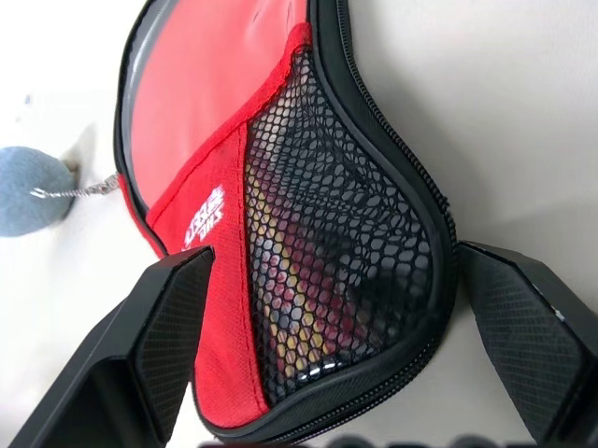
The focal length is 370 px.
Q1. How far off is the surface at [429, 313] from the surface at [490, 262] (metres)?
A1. Estimated: 0.018 m.

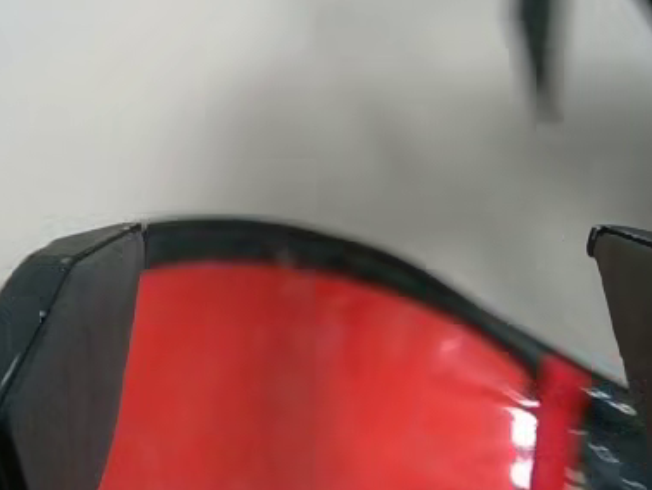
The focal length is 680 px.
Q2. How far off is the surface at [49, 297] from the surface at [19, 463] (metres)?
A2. Estimated: 0.016 m.

